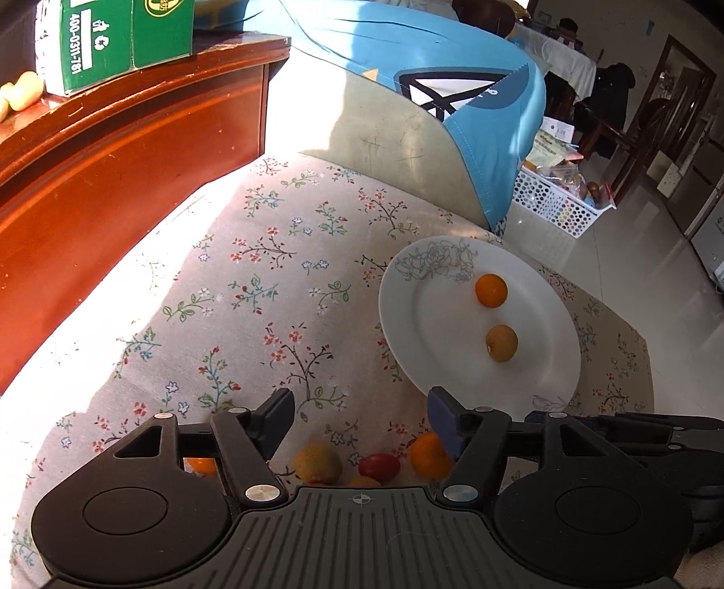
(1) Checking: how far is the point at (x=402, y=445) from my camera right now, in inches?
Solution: 9in
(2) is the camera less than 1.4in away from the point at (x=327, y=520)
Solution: no
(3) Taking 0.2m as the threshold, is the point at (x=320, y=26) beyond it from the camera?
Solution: yes
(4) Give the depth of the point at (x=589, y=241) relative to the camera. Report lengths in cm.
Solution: 115cm
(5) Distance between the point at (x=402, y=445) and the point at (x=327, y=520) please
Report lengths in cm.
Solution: 18cm
